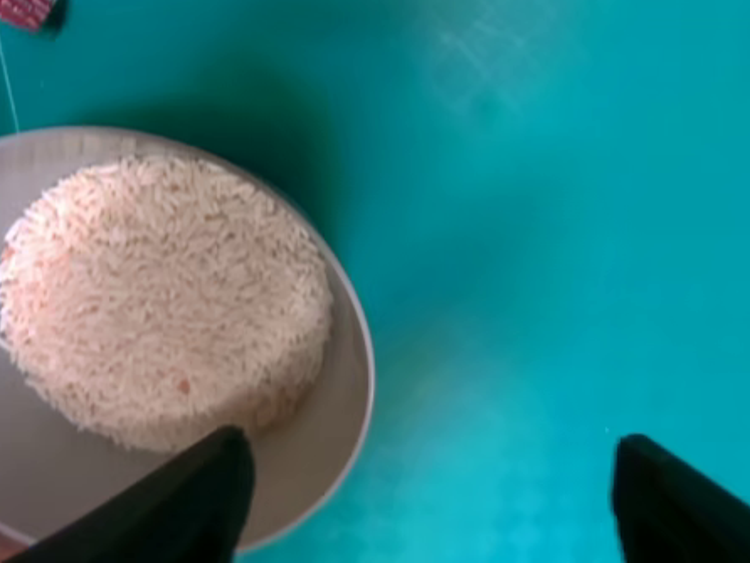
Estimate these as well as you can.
- finger-to-teal tray at (612, 153) gap (centimeters): 12.2
